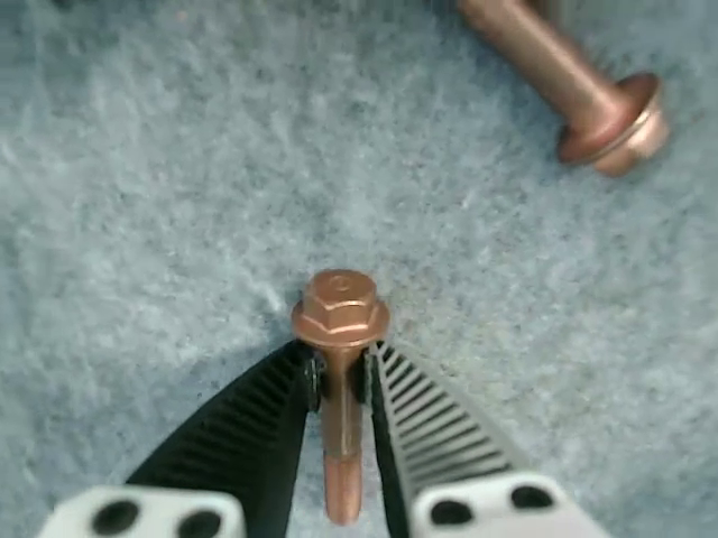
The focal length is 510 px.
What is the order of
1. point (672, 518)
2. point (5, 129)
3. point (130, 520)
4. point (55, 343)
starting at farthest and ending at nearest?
1. point (672, 518)
2. point (55, 343)
3. point (5, 129)
4. point (130, 520)

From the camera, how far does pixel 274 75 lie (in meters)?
0.098

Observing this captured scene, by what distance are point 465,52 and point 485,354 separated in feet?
0.241

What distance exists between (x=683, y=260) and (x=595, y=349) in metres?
0.030

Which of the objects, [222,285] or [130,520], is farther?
[222,285]

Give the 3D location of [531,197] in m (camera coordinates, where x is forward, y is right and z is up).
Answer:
(0.114, 0.039, 0.016)

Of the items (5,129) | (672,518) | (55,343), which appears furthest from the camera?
(672,518)

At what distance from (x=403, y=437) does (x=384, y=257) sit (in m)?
0.042

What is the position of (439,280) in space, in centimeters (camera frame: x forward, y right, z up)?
(12.1, 1.9, -0.3)

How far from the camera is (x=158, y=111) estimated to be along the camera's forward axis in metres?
0.099

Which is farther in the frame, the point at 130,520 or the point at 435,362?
the point at 435,362

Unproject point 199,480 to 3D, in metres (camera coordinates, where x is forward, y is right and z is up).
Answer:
(0.082, -0.026, -0.034)

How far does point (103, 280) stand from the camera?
11.3 cm

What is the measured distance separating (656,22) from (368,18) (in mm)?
58

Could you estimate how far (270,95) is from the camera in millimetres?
100

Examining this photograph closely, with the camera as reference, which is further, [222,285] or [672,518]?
[672,518]

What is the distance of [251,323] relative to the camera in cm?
12.2

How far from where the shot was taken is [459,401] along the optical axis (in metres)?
0.100

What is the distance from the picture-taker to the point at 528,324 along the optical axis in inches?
5.07

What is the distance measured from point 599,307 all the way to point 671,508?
0.285ft

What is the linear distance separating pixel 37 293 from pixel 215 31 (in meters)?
0.070

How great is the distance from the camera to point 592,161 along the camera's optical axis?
100mm

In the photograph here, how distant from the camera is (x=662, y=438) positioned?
0.150 m
